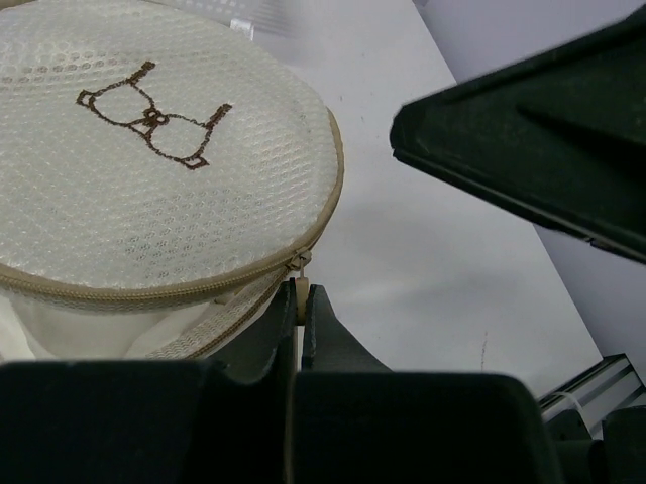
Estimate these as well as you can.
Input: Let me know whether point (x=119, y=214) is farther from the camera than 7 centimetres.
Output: yes
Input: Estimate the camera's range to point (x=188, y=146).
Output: about 14.1 centimetres
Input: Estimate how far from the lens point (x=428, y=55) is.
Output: about 67.5 centimetres
